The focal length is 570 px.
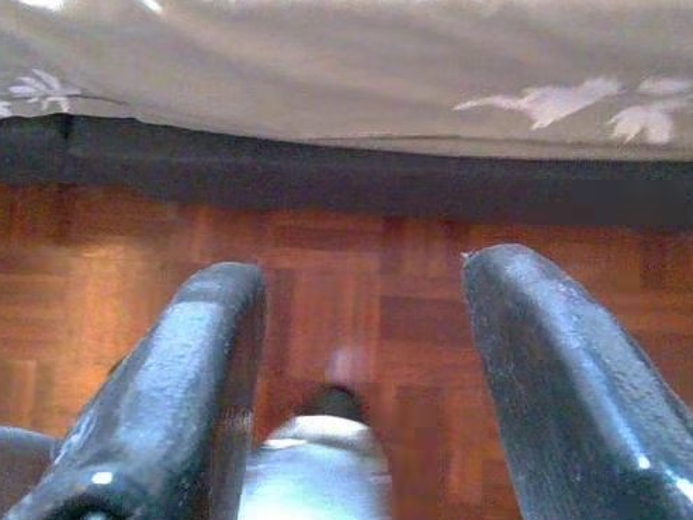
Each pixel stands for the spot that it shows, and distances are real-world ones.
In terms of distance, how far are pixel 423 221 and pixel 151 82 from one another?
417 millimetres

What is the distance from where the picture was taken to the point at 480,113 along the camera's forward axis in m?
0.399

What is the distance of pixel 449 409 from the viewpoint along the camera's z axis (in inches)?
27.08

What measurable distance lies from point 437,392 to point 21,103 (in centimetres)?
53.0

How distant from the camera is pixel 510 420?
8.5 cm

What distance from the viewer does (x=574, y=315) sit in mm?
70

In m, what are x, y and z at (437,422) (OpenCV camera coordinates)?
(0.110, 0.196, 0.687)

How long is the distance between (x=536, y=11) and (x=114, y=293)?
615 millimetres

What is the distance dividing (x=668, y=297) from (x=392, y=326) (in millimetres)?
347

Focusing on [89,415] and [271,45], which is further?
[271,45]

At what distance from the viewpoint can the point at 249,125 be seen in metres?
0.418

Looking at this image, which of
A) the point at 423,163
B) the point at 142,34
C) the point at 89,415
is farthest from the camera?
the point at 423,163

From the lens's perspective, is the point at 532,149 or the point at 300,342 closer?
the point at 532,149

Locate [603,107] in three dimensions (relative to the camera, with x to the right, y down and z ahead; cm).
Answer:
(18.0, -10.7, 39.0)

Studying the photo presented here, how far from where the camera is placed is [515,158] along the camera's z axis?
0.466 metres

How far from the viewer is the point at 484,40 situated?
32.2cm

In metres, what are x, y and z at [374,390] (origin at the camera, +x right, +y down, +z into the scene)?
(0.034, 0.158, 0.694)

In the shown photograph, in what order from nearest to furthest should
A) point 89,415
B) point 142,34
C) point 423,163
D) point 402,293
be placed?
1. point 89,415
2. point 142,34
3. point 423,163
4. point 402,293

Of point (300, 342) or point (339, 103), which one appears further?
point (300, 342)

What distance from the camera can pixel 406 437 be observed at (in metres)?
0.685

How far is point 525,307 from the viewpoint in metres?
0.077

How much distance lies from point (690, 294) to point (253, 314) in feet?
2.492

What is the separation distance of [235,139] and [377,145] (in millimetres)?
124
